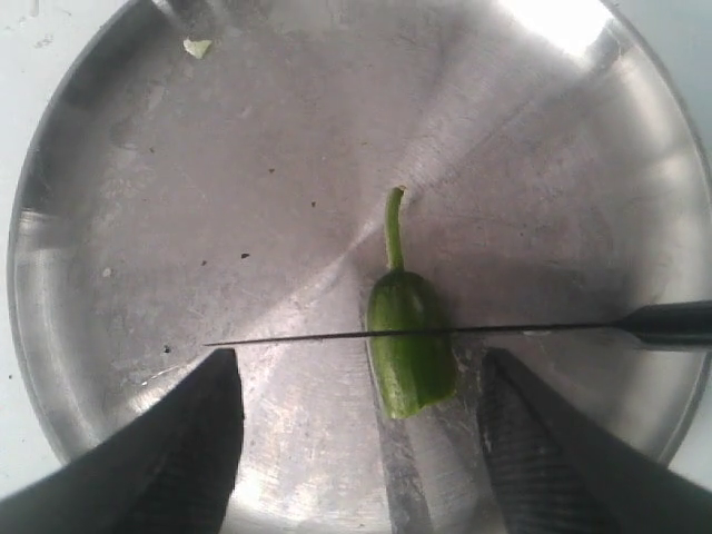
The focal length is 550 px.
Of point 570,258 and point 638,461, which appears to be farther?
point 570,258

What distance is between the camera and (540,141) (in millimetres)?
205

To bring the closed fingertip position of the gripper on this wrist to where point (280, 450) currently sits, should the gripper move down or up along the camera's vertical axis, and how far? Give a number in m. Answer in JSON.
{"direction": "down", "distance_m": 0.045}

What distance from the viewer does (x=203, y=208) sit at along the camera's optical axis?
0.22 metres

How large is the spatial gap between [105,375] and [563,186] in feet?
0.62

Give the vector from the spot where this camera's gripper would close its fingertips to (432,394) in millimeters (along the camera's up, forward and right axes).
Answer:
(-18, 60, 24)

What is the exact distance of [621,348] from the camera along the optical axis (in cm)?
19.2

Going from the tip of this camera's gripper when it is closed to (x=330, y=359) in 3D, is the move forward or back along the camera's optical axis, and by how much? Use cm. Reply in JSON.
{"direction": "forward", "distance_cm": 8.4}

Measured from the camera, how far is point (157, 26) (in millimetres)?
235

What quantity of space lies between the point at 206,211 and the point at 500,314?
11.9 centimetres

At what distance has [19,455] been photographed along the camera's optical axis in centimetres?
23.0

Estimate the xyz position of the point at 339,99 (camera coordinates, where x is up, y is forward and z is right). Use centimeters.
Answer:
(5.7, 21.7, -0.5)

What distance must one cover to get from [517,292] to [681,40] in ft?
0.42

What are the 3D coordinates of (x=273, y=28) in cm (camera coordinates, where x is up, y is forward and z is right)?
(8.8, 22.6, -3.3)

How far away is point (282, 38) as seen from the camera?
0.738 ft

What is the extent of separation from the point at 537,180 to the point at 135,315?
16.2cm

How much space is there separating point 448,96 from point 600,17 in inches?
2.59

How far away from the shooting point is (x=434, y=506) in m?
0.20

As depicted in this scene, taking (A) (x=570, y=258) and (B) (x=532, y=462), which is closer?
(B) (x=532, y=462)

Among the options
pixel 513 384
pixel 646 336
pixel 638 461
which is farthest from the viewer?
pixel 646 336

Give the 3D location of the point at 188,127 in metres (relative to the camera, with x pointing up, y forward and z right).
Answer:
(0.047, 0.224, -0.067)

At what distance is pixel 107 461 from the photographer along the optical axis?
76 mm

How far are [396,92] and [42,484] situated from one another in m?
0.18

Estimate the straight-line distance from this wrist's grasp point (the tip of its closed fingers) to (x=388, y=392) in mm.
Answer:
67

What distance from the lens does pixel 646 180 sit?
20.6 centimetres

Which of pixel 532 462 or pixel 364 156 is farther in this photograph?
pixel 364 156

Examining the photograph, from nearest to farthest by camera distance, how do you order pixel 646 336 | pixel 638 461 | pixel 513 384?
pixel 638 461 < pixel 513 384 < pixel 646 336
